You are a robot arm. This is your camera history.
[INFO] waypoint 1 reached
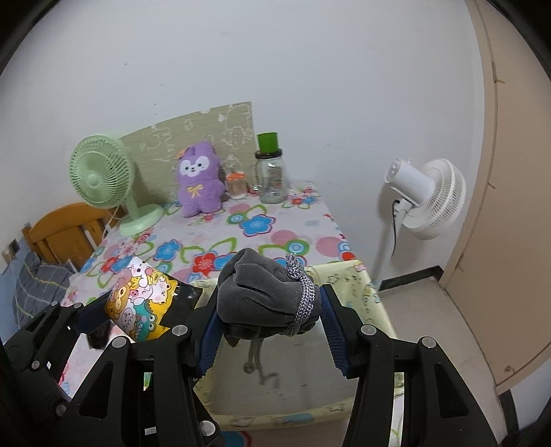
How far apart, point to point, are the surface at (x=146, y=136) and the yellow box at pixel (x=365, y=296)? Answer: 72.8 cm
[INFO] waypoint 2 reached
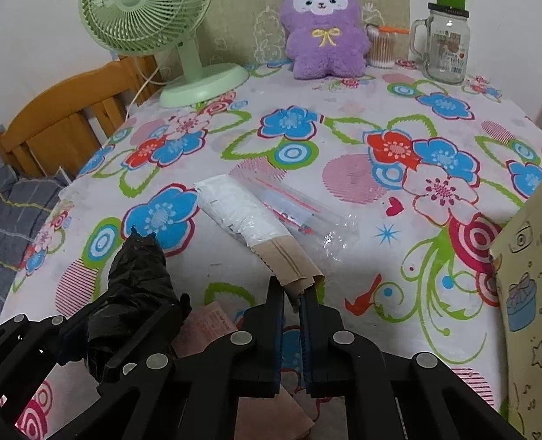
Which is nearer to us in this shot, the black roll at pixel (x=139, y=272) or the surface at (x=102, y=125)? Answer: The black roll at pixel (x=139, y=272)
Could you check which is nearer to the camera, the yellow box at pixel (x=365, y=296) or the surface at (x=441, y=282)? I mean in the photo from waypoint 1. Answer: The yellow box at pixel (x=365, y=296)
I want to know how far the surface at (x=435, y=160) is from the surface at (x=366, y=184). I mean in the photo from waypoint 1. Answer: 28.1 cm
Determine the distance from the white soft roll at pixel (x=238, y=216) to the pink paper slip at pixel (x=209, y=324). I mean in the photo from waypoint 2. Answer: 6.4 cm
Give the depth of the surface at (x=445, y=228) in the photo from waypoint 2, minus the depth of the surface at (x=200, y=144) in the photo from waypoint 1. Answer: -41.2 cm
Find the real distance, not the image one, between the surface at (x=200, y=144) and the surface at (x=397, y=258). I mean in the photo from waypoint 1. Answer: 102.2 cm
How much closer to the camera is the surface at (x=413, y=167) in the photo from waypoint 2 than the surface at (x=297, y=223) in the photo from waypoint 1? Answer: 26.9 cm
